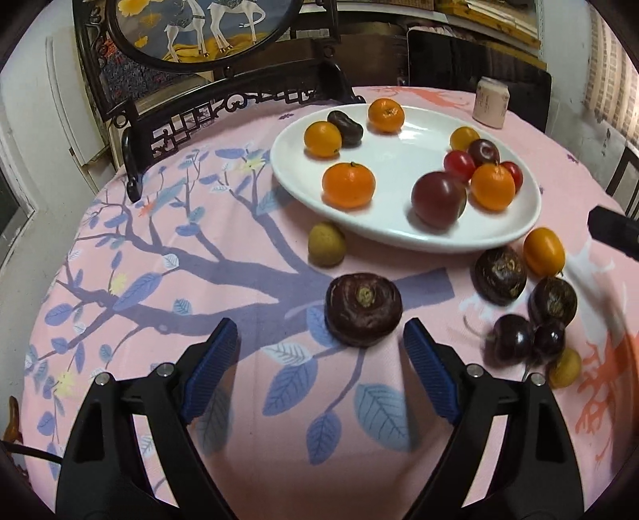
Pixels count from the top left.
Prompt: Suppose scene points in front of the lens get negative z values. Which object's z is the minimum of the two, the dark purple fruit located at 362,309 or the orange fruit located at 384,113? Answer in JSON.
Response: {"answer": "the orange fruit"}

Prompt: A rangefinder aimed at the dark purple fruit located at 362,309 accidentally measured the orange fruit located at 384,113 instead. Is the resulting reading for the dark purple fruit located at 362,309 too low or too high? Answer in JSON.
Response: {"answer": "too high"}

